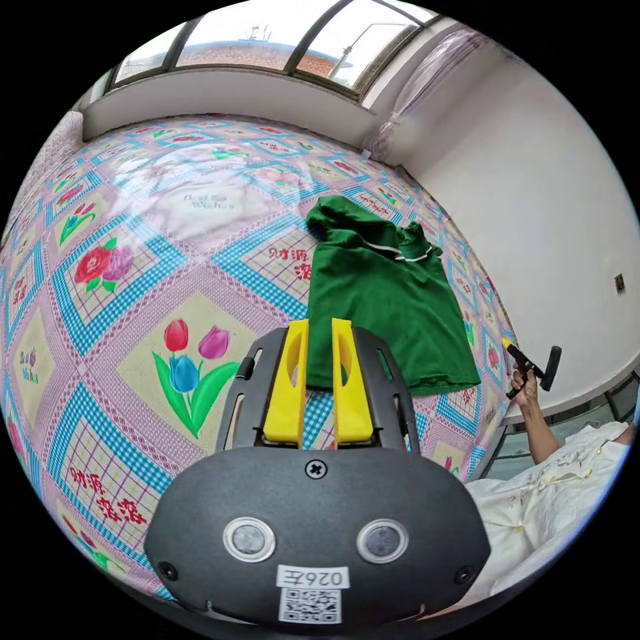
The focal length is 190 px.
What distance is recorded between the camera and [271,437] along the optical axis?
6.1 cm

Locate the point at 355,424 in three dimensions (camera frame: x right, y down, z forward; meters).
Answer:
(0.013, 0.038, 0.066)

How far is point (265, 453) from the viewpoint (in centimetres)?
4.9

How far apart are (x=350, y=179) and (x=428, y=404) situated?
34.77 inches

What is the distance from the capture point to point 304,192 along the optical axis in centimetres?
45.6

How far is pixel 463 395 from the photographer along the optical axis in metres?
0.393

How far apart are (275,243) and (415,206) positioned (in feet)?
3.501

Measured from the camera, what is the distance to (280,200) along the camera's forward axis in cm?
39.5

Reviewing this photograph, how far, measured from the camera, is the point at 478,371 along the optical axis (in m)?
0.481

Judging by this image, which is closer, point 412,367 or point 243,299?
point 243,299

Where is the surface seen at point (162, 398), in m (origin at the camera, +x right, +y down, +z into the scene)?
(-0.189, 0.086, 0.161)

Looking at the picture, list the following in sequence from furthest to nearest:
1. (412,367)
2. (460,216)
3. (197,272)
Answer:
(460,216) → (412,367) → (197,272)

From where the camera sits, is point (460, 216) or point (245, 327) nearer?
point (245, 327)

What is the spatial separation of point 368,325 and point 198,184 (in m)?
0.510

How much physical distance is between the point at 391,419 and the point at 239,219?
1.316 feet

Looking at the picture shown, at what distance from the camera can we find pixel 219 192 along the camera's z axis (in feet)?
1.075

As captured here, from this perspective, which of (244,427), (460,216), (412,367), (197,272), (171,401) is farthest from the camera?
(460,216)

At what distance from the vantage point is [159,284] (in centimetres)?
20.4

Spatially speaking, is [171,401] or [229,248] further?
[229,248]

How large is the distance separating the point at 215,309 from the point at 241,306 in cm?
3.7

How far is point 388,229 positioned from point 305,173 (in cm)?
38.6

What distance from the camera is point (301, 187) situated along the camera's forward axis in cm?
46.3

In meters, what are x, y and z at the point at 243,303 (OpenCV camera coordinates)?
(-0.113, -0.031, 0.253)
